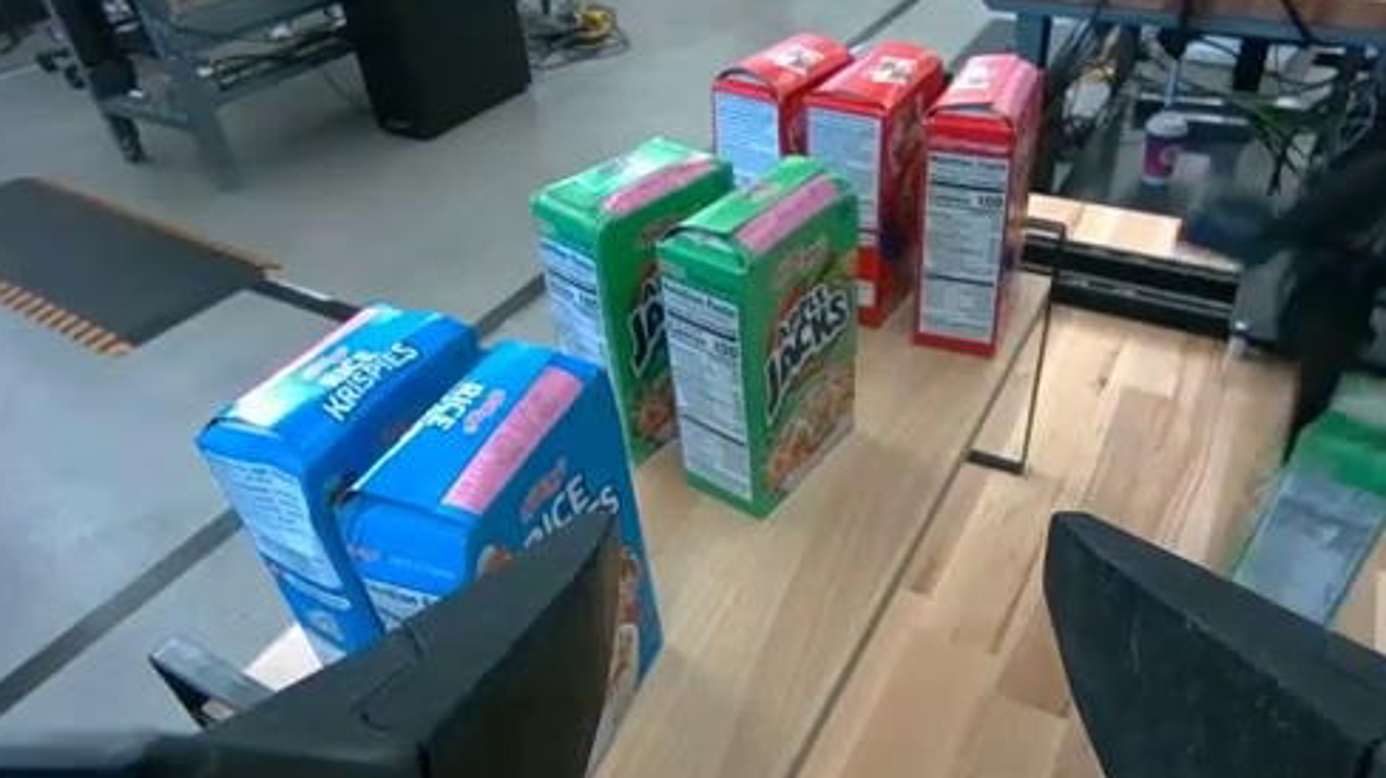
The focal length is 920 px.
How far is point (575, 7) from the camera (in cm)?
418.5
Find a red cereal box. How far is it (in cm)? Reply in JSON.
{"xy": [986, 114], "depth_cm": 38.8}
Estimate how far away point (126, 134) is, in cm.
335.2
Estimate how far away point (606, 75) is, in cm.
385.1
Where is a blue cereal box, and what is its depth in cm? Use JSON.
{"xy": [291, 444], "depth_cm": 23.8}
